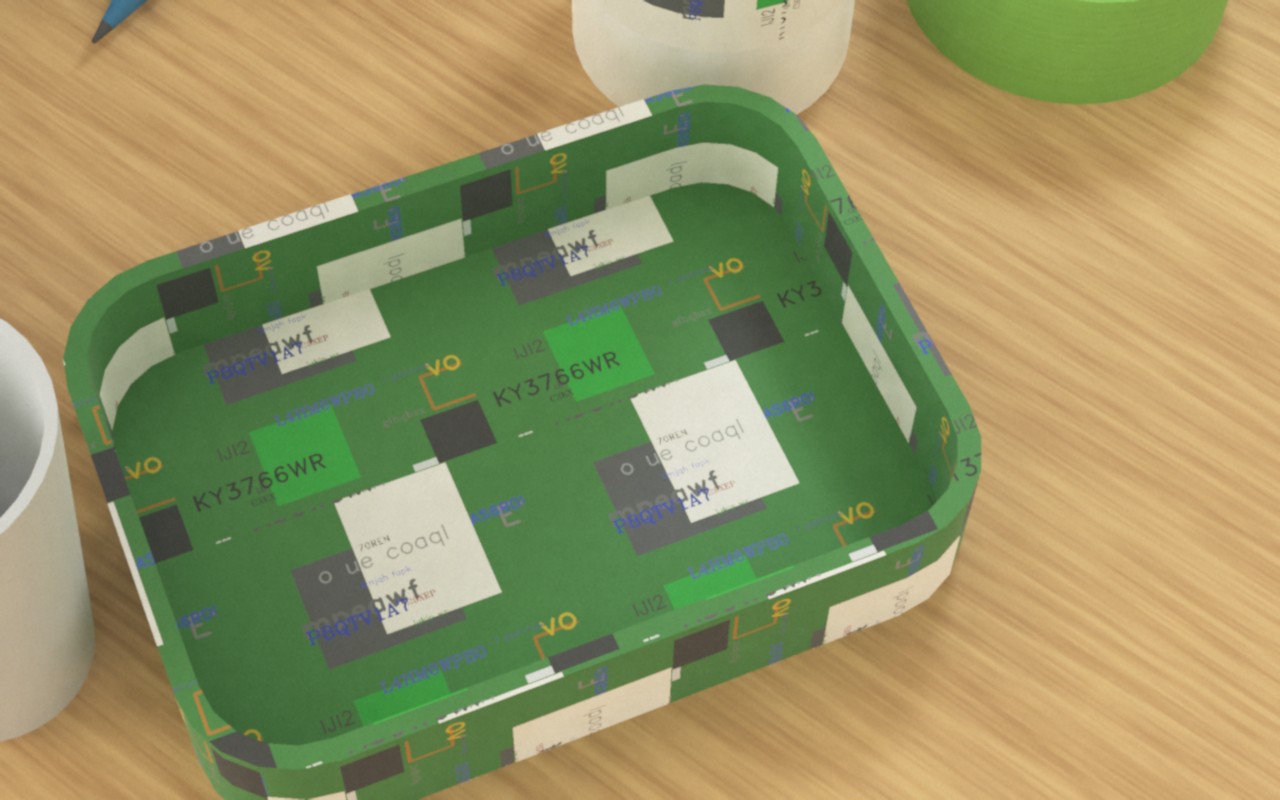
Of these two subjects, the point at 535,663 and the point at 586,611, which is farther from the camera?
the point at 586,611

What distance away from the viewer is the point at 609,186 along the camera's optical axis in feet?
2.328

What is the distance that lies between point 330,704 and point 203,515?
6.9 cm

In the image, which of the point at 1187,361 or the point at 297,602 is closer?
the point at 297,602

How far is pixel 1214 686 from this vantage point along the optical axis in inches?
25.34

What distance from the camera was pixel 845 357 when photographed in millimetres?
693

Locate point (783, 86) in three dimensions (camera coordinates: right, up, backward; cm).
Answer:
(4.3, 9.5, -72.5)

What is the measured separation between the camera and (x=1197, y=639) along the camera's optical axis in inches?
25.62

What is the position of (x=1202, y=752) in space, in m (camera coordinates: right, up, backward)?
(0.149, -0.093, -0.634)

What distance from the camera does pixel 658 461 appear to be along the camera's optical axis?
674mm

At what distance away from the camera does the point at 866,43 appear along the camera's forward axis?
29.83 inches

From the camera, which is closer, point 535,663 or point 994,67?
point 535,663

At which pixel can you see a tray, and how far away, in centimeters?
[518,447], 67.6 centimeters

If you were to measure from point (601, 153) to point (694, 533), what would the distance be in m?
0.116

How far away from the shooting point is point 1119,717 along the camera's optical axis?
63.9 centimetres

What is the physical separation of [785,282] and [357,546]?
0.150 meters

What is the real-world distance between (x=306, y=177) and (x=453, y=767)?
0.669 ft

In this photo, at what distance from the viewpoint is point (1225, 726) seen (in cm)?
63.8
